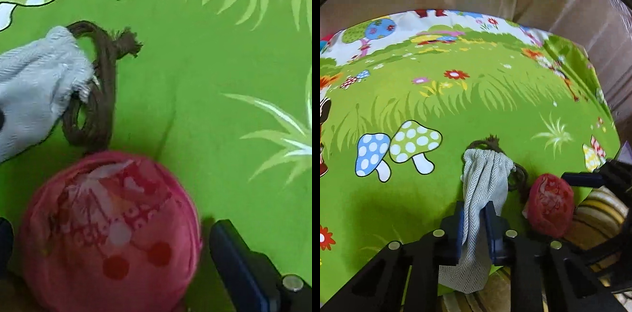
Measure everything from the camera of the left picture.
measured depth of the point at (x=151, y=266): 10.3cm
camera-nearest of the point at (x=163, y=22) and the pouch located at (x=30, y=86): The pouch located at (x=30, y=86)
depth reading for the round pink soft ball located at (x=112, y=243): 10.1cm
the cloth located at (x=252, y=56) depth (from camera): 15.4cm
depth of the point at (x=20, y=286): 11.4cm
